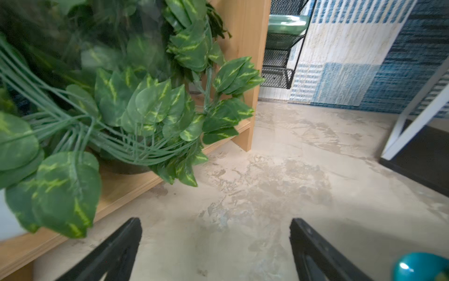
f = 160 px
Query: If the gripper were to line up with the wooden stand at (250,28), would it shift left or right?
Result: Right
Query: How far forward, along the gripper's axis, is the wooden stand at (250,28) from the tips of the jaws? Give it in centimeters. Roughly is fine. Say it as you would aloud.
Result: Nineteen centimetres
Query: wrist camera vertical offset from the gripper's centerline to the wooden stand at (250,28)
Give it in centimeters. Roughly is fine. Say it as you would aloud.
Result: Up: eleven centimetres
